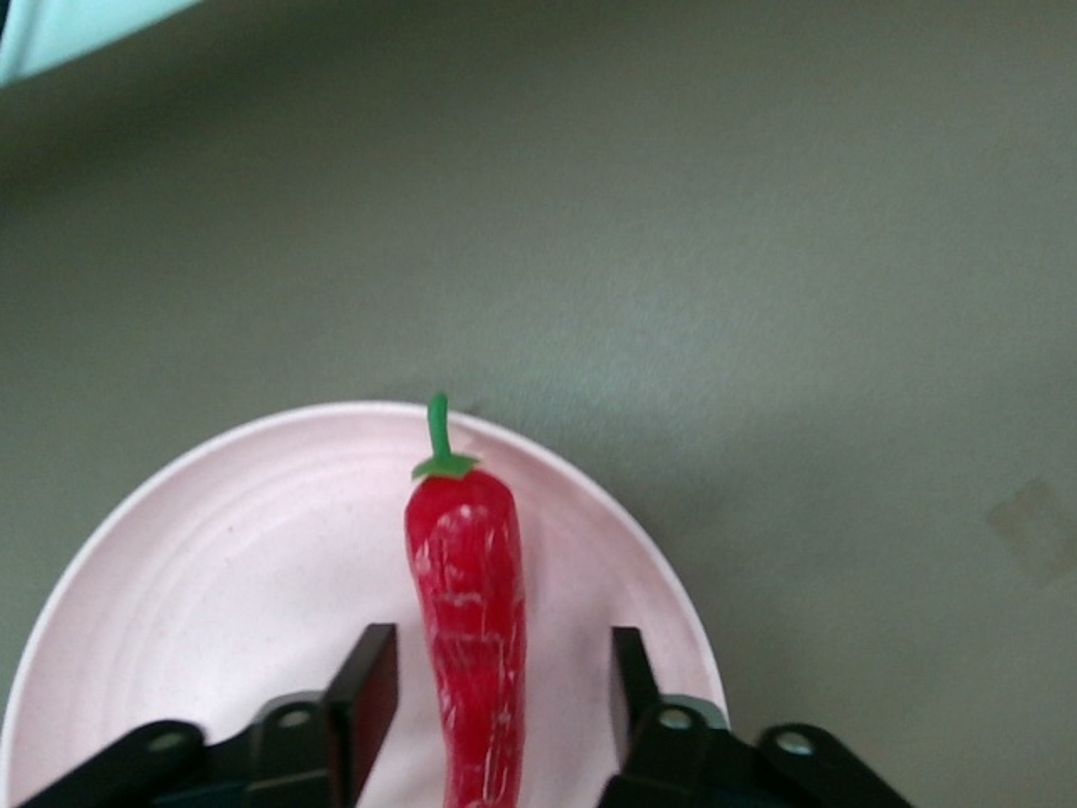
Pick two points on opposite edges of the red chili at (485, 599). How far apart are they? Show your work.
True span ≈ 2.8 cm
Edges: (420, 605), (524, 597)
Span in pixels = √((524 - 420)² + (605 - 597)²) = 104 px
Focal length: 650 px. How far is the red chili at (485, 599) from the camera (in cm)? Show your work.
Distance from the camera = focal length · true span / span in pixels = 650 · 2.8 / 104 = 17.5 cm
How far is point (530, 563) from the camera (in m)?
0.198
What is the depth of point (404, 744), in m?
0.197
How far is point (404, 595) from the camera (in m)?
0.201
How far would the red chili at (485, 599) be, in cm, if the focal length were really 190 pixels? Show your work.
Distance from the camera = focal length · true span / span in pixels = 190 · 2.8 / 104 = 5.1 cm
